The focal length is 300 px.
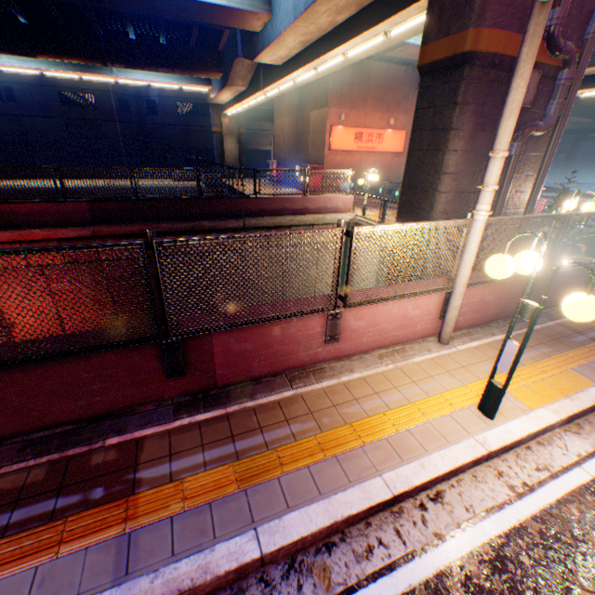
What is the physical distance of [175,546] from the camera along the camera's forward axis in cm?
257

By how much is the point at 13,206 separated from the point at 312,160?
1934 centimetres

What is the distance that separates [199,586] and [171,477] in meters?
1.01

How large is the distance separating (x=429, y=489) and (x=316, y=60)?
1424 centimetres

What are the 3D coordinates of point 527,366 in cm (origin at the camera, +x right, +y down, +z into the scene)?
(384, 115, 496)

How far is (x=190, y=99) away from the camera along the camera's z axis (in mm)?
37719

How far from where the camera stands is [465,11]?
5152 mm

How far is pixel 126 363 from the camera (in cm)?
358

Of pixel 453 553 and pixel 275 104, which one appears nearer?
pixel 453 553

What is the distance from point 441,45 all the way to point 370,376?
249 inches

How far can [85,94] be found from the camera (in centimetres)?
3397

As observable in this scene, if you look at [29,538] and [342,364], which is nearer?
[29,538]

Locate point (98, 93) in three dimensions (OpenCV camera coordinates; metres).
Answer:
(-22.96, -23.49, 34.25)

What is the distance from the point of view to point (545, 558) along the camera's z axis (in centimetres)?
275

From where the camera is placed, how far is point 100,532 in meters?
2.64

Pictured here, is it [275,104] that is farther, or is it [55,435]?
[275,104]

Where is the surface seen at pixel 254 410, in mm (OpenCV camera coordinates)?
(-573, 1498, 3945)

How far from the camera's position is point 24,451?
3291 millimetres

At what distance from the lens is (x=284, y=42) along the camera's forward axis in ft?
38.5

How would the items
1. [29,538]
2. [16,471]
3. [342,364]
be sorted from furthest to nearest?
[342,364] > [16,471] > [29,538]

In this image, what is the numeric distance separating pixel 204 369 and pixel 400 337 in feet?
11.0

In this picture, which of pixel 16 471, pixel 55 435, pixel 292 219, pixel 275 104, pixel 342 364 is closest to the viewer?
pixel 16 471

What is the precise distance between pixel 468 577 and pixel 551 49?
8.20 m
